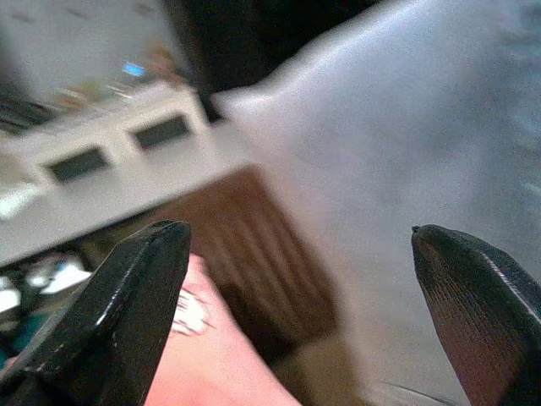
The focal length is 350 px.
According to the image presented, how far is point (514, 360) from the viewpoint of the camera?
2.45 inches

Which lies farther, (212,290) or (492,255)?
(212,290)

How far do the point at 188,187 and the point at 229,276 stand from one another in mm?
279

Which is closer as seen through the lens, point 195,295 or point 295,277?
point 195,295

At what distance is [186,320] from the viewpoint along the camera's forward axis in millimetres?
474

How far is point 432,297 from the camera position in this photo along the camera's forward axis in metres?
0.09

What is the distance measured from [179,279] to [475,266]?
2.94 inches

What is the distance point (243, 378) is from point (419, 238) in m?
0.44

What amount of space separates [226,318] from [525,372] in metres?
0.48

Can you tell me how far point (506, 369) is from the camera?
6.4cm

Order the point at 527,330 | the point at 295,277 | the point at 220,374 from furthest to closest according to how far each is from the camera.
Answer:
1. the point at 295,277
2. the point at 220,374
3. the point at 527,330

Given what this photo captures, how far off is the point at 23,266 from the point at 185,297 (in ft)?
1.77

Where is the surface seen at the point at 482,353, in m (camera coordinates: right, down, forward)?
(0.043, 0.031, 0.071)

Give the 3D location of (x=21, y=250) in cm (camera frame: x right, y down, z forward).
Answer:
(-62.8, 11.6, 84.0)

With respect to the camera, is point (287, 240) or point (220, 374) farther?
point (287, 240)

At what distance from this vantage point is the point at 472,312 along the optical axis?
7.4 cm

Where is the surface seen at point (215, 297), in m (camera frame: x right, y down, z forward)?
(-0.090, 0.143, 0.523)

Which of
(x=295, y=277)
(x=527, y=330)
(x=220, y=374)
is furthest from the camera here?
(x=295, y=277)

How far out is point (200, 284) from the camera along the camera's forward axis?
52.2 centimetres

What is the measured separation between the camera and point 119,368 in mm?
63

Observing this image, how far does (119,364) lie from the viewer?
6.3 cm

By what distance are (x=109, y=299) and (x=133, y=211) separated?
2.668 feet

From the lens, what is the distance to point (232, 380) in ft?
1.49
